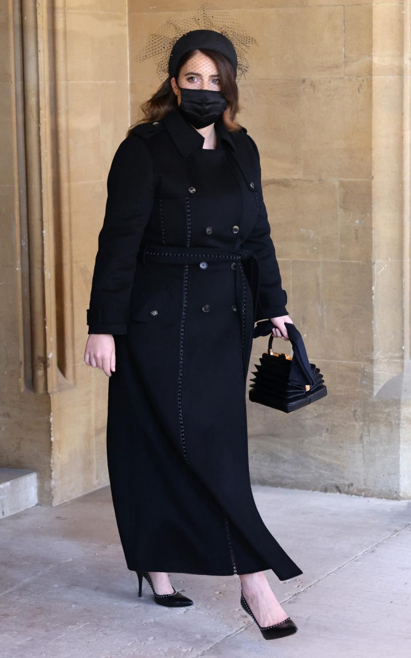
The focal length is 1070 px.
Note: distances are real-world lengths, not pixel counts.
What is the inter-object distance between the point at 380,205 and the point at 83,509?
5.77 ft

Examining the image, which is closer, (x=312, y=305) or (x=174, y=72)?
(x=174, y=72)

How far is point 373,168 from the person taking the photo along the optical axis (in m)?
4.41

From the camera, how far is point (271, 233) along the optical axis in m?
4.59

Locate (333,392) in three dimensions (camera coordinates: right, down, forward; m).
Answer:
(0.55, 0.27, 4.59)

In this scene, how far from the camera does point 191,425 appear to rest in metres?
3.11

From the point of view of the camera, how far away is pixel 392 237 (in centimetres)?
445

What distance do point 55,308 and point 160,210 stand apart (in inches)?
60.2

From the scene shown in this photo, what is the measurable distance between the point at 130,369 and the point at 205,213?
0.51 meters

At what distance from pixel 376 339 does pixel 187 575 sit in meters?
1.37

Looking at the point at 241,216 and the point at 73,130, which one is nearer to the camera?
the point at 241,216

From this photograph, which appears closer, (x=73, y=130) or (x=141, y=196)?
(x=141, y=196)

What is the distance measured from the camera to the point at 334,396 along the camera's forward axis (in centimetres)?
459

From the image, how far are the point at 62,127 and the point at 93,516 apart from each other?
1.59 m

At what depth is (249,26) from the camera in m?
4.53

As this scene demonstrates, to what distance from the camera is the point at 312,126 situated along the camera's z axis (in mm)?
4488

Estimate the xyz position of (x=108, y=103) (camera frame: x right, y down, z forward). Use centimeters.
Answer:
(-42, -98, 468)

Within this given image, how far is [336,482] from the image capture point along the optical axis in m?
4.62

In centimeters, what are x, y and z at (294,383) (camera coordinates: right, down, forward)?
(27, 16, 319)

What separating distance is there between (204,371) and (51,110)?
172 centimetres

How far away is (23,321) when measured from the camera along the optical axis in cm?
447
